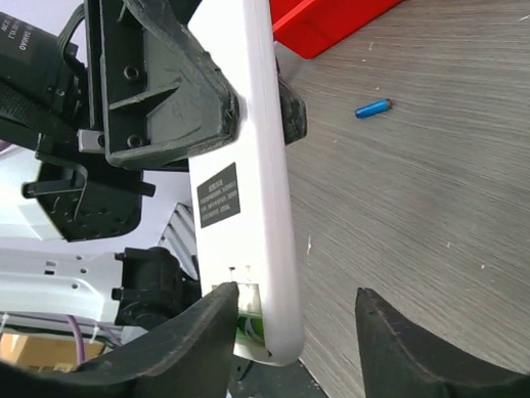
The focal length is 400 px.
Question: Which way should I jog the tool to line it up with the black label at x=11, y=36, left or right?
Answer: left

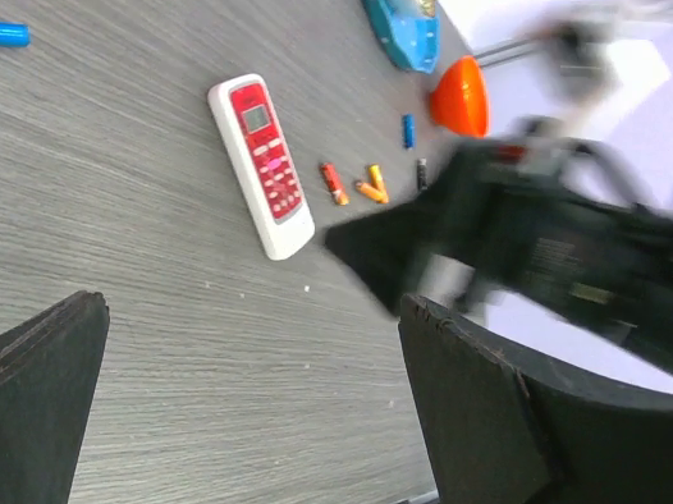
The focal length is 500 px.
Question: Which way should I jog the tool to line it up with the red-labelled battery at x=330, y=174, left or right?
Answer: right

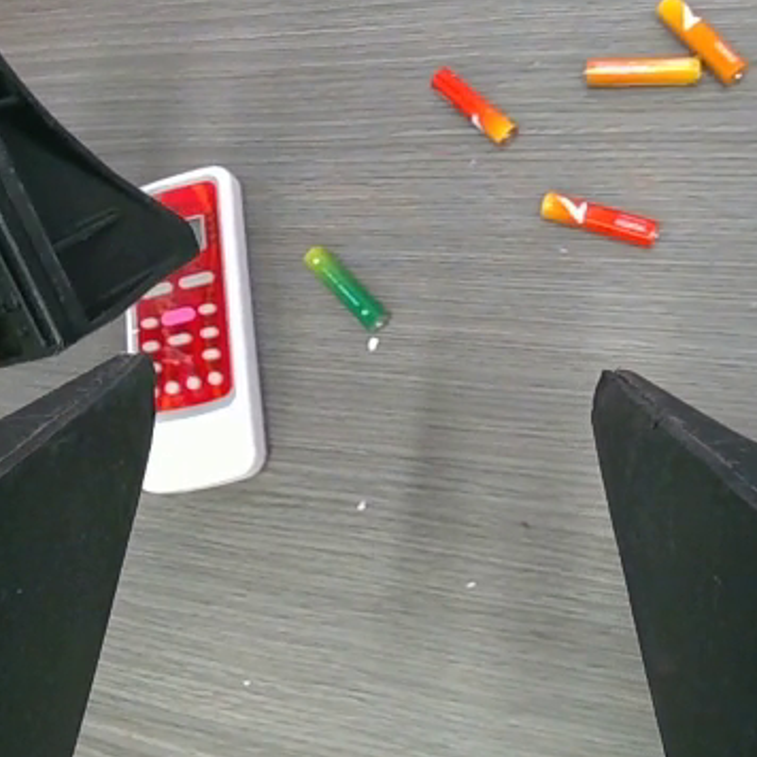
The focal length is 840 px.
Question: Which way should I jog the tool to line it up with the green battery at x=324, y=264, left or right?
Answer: left

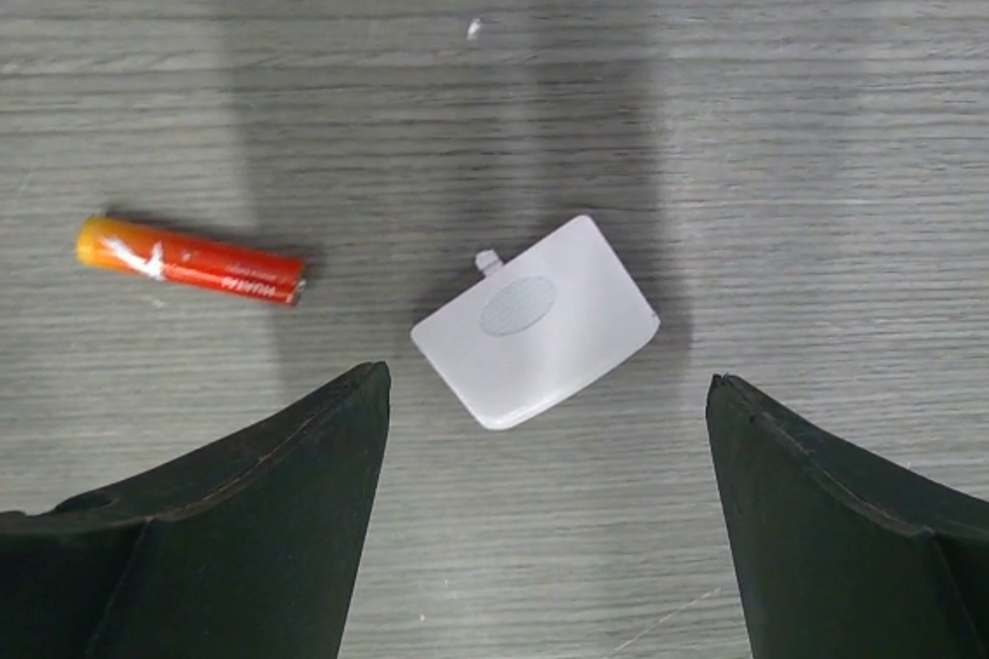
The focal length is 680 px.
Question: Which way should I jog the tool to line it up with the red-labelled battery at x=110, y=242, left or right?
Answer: left

